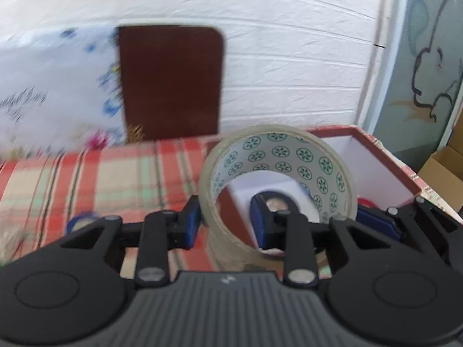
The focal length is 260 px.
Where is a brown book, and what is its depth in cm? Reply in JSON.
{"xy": [171, 81], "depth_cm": 48.0}
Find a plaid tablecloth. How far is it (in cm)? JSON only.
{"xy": [96, 174], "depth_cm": 40.9}
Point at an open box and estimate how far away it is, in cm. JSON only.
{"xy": [390, 160], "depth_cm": 35.4}
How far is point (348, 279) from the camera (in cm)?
5.3
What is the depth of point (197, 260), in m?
0.30
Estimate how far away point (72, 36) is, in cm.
36.7
